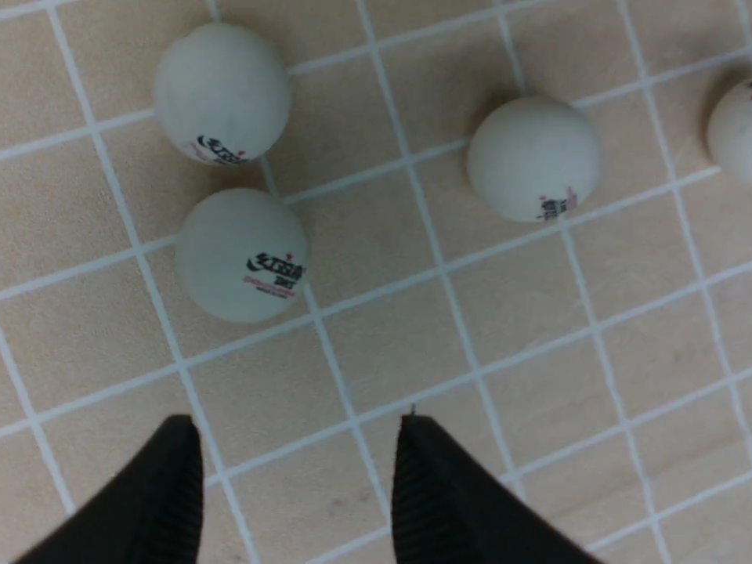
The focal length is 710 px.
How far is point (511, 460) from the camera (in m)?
0.252
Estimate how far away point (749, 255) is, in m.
0.270
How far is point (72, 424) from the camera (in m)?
0.221
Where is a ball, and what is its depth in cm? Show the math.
Pixel: (536, 155)
Opposite edges: (490, 114), (579, 203)
Apparent size = sqrt((579 - 490)^2 + (203 - 114)^2) = 126 px
Actual size: about 3.8 cm
Distance from the camera = focal length * actual size / apparent size = 710 * 3.8 / 126 = 21.4 cm
